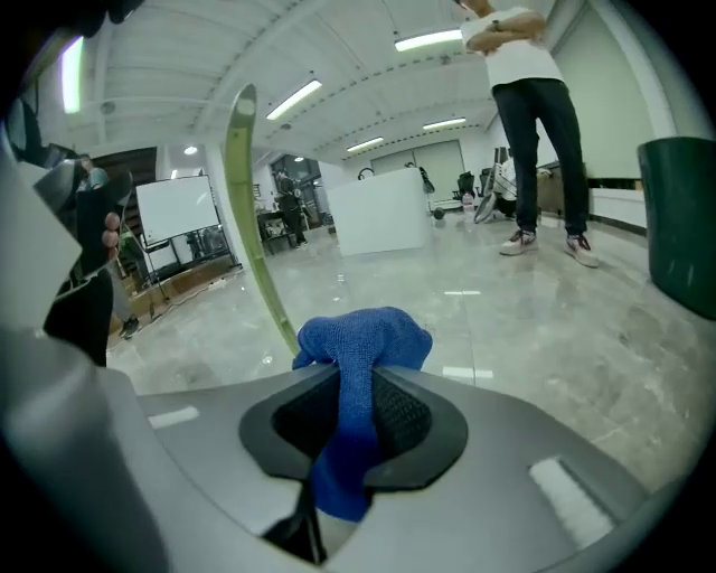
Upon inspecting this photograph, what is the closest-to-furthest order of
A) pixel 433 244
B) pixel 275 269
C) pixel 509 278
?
pixel 509 278 → pixel 433 244 → pixel 275 269

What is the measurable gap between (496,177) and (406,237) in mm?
1658

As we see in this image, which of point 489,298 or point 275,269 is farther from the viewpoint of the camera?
point 275,269

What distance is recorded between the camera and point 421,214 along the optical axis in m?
1.084

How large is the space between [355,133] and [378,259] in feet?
16.267

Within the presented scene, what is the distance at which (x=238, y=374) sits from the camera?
357 mm

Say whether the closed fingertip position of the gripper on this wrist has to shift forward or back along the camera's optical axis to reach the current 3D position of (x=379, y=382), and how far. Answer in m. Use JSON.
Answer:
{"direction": "back", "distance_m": 0.021}

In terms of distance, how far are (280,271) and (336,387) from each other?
5.135ft

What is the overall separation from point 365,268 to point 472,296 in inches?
24.49

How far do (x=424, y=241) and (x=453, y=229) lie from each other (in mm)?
729

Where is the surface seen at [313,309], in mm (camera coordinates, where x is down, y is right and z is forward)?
(115, -177, 634)

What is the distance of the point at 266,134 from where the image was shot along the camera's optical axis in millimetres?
2877

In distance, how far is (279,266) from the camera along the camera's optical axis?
5.660 feet

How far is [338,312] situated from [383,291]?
19.6 centimetres

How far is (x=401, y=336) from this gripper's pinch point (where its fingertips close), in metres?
0.040

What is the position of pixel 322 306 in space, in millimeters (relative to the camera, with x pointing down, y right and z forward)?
(103, -144, 646)

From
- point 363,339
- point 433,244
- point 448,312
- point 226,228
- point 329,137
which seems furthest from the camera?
point 329,137

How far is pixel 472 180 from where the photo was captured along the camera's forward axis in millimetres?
3695

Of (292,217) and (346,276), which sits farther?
(292,217)

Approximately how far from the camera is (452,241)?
116.5cm

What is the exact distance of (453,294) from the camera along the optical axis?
0.512m

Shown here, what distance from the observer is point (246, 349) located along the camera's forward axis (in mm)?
457

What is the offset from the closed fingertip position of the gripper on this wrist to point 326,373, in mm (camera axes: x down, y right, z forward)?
(0, -12, -18)

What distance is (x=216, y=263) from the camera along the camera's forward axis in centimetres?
242.8

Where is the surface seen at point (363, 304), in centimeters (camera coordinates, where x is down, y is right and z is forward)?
(8.9, 1.2, 58.8)

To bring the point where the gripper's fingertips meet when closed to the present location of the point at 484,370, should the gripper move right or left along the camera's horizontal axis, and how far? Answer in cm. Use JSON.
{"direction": "right", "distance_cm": 23.5}

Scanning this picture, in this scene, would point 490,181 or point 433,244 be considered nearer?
point 433,244
